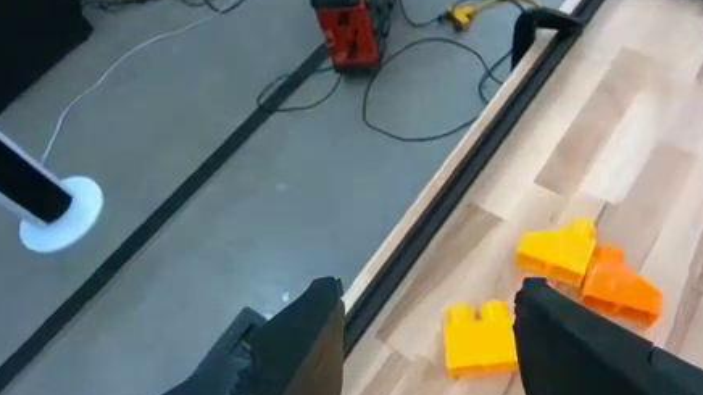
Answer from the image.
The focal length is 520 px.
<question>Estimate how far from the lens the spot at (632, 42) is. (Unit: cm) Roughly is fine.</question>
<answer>61cm.</answer>
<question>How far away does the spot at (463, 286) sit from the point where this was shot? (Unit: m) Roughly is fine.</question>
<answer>0.50m.</answer>
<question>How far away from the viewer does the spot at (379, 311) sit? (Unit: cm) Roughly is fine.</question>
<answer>50cm.</answer>
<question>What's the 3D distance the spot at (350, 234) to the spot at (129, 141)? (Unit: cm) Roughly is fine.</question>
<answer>99cm.</answer>
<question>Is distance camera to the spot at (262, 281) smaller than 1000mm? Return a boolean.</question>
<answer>False</answer>
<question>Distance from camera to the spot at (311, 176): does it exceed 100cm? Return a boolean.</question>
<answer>True</answer>
